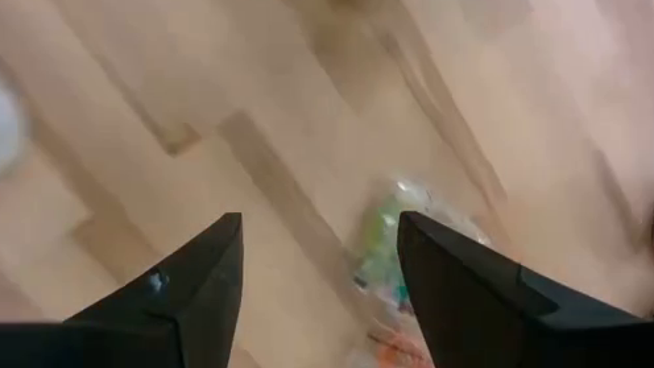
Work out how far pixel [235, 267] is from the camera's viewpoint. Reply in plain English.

9.0 cm from the camera.

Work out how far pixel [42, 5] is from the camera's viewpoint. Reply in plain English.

17.3 cm from the camera.

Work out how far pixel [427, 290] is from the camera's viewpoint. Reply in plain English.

9.4 cm from the camera.

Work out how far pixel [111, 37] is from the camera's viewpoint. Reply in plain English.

18.4 cm from the camera.

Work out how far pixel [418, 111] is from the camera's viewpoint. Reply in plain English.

24.0 cm from the camera.

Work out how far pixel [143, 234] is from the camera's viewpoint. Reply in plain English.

19.8 cm from the camera.

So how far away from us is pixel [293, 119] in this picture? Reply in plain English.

Looks like 21.7 cm.

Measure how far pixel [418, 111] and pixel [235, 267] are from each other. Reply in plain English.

Around 17.5 cm, point to point.

